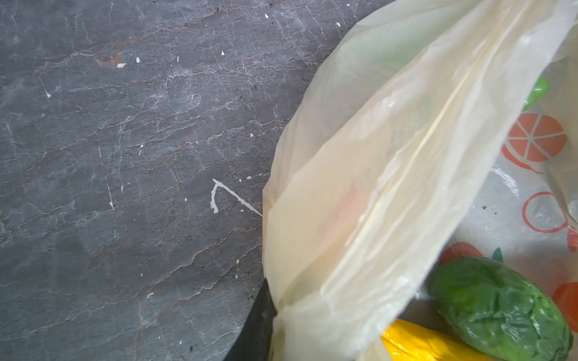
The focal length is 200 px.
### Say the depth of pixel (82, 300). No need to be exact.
14 cm

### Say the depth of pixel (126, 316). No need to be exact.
14 cm

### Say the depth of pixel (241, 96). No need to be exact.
19 cm

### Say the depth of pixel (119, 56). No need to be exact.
19 cm

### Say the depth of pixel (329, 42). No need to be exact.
21 cm

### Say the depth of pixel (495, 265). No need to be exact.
13 cm

